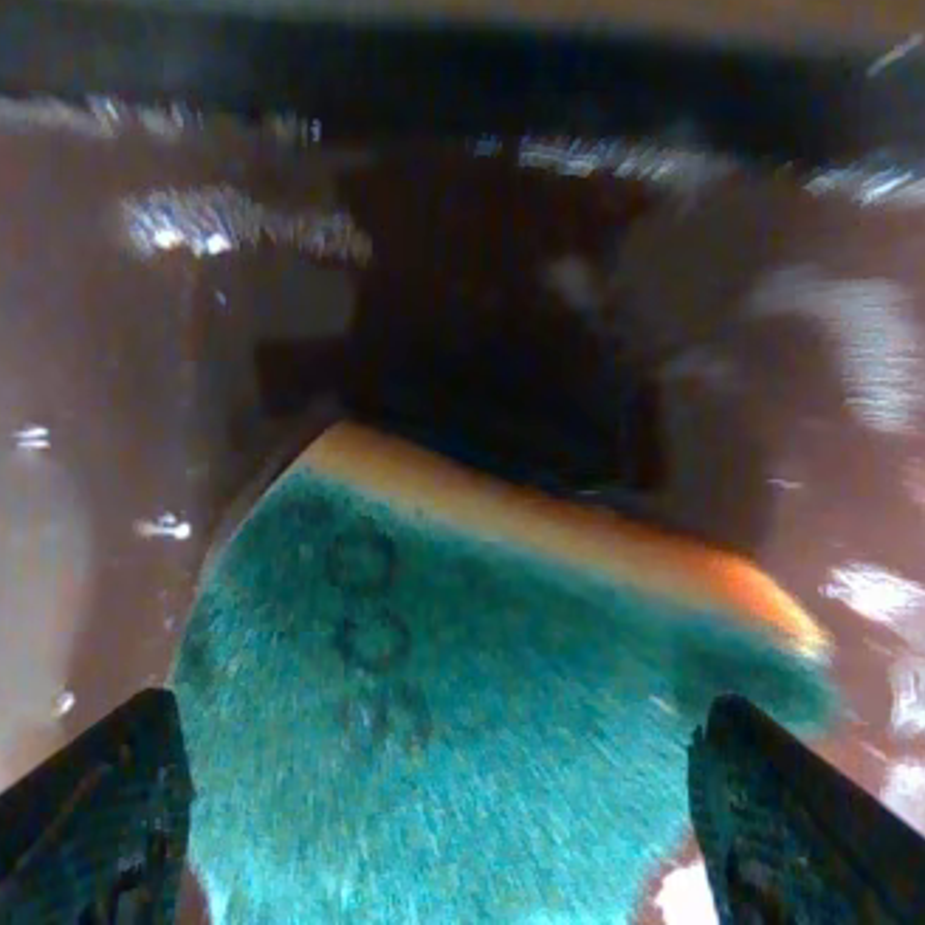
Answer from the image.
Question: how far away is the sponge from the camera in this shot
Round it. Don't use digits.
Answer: ten centimetres

